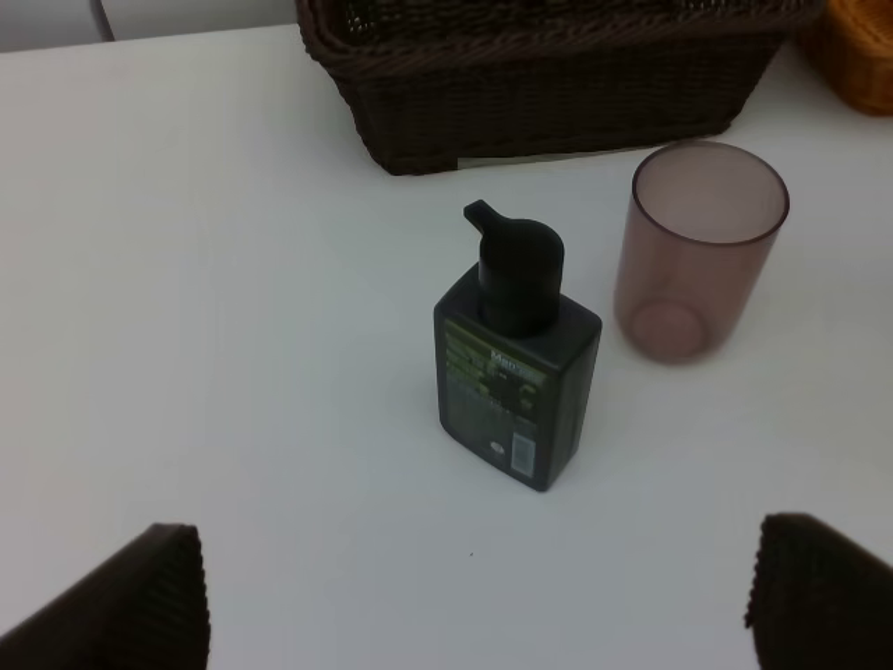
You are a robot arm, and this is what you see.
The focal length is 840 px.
(1) Need to move the gripper toward the bottle at <516, 345> — which way sideways should it go?
Solution: right
(2) Which is it in the photo: is the bottle at <516, 345> to the left or to the right of the mauve cup at <712, 205>?
Solution: left
(3) The mauve cup at <712, 205> is the goal: which vertical direction on screen gets the bottle at <516, 345> there?
Solution: up
